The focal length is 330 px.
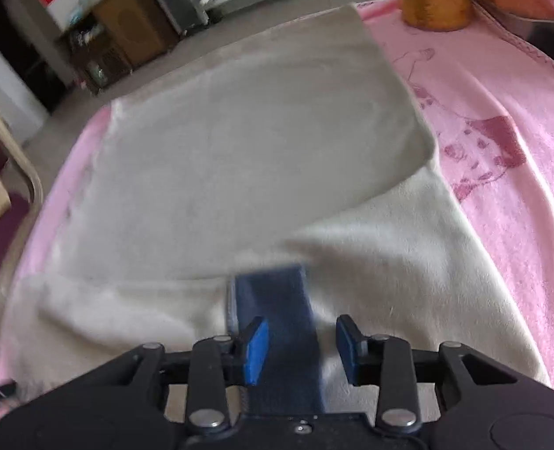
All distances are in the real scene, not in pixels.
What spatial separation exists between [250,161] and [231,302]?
0.119 metres

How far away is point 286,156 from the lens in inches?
9.41

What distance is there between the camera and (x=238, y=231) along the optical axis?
213 mm

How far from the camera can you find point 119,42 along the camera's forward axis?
176.6 cm

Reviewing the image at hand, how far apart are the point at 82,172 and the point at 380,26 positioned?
430 millimetres

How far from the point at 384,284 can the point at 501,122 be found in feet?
0.495

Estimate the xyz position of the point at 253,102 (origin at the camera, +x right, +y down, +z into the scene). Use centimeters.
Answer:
(-2.4, -12.0, 30.5)

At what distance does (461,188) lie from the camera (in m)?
0.169

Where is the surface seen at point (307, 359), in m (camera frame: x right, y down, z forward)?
(0.013, 0.062, 0.143)

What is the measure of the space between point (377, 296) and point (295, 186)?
0.320 ft

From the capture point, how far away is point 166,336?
6.79 inches

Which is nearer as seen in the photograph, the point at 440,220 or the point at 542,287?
the point at 542,287

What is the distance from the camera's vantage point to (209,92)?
36.0 cm

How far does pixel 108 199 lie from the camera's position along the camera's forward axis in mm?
315

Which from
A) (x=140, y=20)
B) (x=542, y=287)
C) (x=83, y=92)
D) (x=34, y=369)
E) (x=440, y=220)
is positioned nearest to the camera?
(x=542, y=287)

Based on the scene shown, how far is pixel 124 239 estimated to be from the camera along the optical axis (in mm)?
260

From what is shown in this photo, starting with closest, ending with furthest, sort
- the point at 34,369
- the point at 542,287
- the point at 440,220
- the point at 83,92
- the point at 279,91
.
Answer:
the point at 542,287
the point at 440,220
the point at 34,369
the point at 279,91
the point at 83,92

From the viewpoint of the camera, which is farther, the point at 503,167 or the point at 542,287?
the point at 503,167

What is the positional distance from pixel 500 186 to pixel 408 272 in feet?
0.271

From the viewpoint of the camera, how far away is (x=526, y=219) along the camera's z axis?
142 millimetres

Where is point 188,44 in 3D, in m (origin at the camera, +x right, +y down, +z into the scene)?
(-0.583, -1.157, 1.816)

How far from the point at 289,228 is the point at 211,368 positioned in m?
0.130

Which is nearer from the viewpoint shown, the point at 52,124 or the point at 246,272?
the point at 246,272
